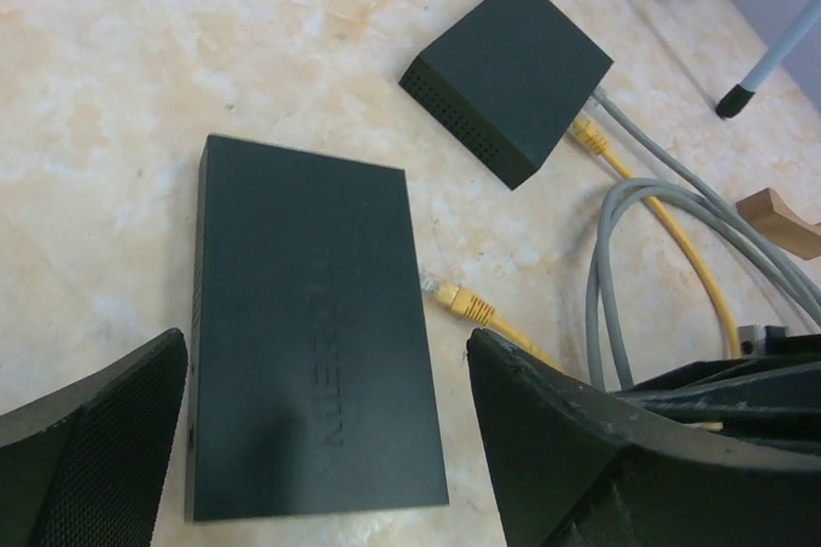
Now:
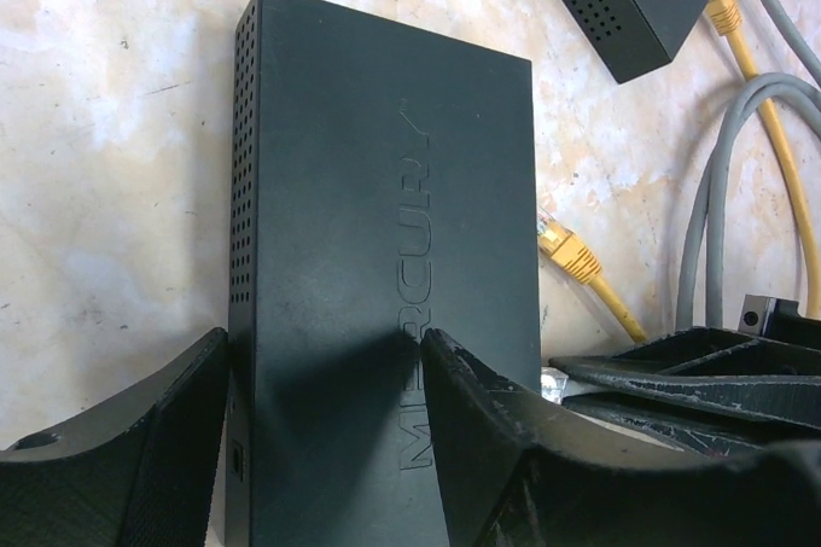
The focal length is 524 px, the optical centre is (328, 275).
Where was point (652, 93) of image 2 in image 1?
[544, 196]
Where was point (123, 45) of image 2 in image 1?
[138, 174]
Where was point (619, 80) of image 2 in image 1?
[511, 187]
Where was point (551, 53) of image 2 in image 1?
[449, 171]
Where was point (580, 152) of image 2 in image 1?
[483, 238]
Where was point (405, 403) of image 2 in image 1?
[317, 396]
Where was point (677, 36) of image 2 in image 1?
[541, 153]
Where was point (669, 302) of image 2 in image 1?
[583, 351]
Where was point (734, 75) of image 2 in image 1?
[617, 182]
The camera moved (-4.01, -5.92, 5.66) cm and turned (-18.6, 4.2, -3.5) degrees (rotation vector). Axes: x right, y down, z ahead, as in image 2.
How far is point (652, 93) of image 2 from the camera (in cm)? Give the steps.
Match in image 1: (544, 196)
Lens distortion: small
Corrected for the turn = (544, 196) rotated by (18.6, -4.2, 3.5) degrees = (530, 25)
Parallax in x = 530 − 652 = -122 px
Pixels from centre = 530 − 328 = 202 px
Depth = (focal length × move right − pixels from centre × move ahead) / parallax = (524 × (-4.01) − 202 × 5.66) / (-122) = (-2101.24 − 1143.32) / (-122) = -3244.56 / (-122) = 26.6 cm
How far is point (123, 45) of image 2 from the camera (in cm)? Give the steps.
Match in image 1: (138, 174)
Lens distortion: small
Corrected for the turn = (138, 174) rotated by (18.6, -4.2, 3.5) degrees = (77, -44)
Parallax in y = -44 − 45 = -89 px
Pixels from centre = -44 − 275 = -319 px
Depth = (focal length × move down − pixels from centre × move ahead) / parallax = (524 × (-5.92) − (-319) × 5.66) / (-89) = (-3102.08 − (-1805.54)) / (-89) = -1296.54 / (-89) = 14.6 cm
